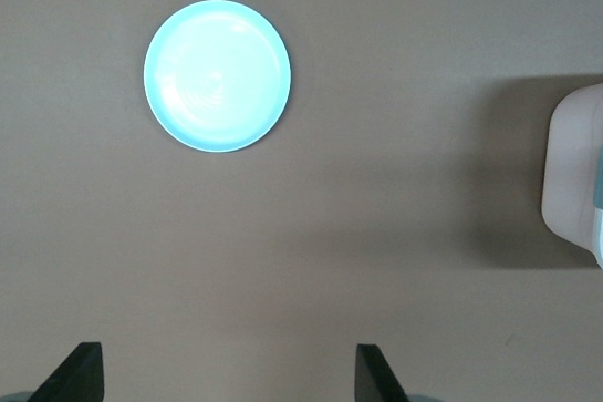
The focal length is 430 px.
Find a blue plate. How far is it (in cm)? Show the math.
Position in the image: (216, 75)
Endpoints: (217, 0), (217, 152)
Size in pixels = 152 - 0 = 152 px
Real size ~ 18.6 cm
Depth = focal length * real size / size in pixels = 430 * 18.6 / 152 = 52.6 cm
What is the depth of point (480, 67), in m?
0.546
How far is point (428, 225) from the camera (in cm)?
58.6
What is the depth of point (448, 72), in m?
0.548
